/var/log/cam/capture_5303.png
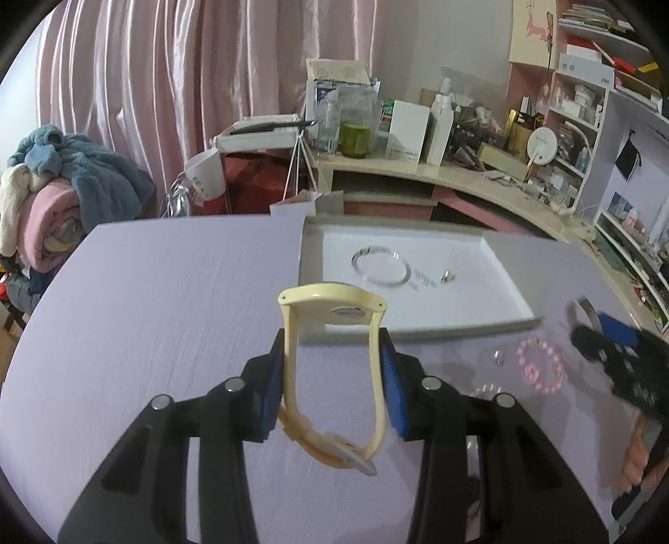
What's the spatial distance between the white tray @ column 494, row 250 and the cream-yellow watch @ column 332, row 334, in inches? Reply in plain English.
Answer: The direct distance between the white tray @ column 494, row 250 and the cream-yellow watch @ column 332, row 334 works out to 12.1 in.
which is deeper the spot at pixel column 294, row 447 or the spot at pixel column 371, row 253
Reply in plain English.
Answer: Given the spot at pixel column 294, row 447 and the spot at pixel column 371, row 253, the farther one from the lens is the spot at pixel column 371, row 253.
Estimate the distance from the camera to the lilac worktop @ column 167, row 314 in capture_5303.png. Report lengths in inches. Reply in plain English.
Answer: The distance between the lens and the lilac worktop @ column 167, row 314 in capture_5303.png is 9.4 in.
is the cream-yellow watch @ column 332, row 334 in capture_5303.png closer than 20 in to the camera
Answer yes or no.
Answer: yes
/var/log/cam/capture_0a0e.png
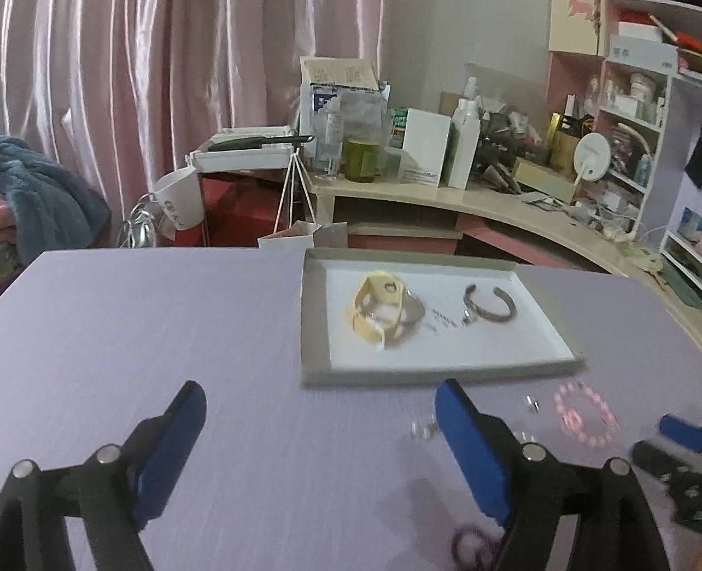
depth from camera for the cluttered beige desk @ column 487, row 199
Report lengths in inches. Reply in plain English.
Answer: Looking through the camera, the cluttered beige desk @ column 487, row 199 is about 32.4 in away.
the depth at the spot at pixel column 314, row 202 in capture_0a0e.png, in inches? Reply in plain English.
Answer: The distance between the lens and the spot at pixel column 314, row 202 in capture_0a0e.png is 28.4 in.
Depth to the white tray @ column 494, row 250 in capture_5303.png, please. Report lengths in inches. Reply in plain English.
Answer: The camera's distance to the white tray @ column 494, row 250 in capture_5303.png comes out to 14.0 in.
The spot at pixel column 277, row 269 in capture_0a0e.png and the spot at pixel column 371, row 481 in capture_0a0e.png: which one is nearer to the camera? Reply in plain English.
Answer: The nearer to the camera, of the spot at pixel column 277, row 269 in capture_0a0e.png and the spot at pixel column 371, row 481 in capture_0a0e.png, is the spot at pixel column 371, row 481 in capture_0a0e.png.
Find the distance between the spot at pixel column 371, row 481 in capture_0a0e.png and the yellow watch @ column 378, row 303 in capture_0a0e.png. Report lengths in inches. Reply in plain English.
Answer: The Euclidean distance from the spot at pixel column 371, row 481 in capture_0a0e.png to the yellow watch @ column 378, row 303 in capture_0a0e.png measures 7.8 in.
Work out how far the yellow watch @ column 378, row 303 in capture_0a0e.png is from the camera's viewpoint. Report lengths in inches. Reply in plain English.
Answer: The yellow watch @ column 378, row 303 in capture_0a0e.png is at a depth of 14.4 in.
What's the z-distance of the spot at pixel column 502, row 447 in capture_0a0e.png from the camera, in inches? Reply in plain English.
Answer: From where the picture was taken, the spot at pixel column 502, row 447 in capture_0a0e.png is about 3.0 in away.
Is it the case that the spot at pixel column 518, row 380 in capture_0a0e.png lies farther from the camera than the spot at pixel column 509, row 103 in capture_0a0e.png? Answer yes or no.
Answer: no
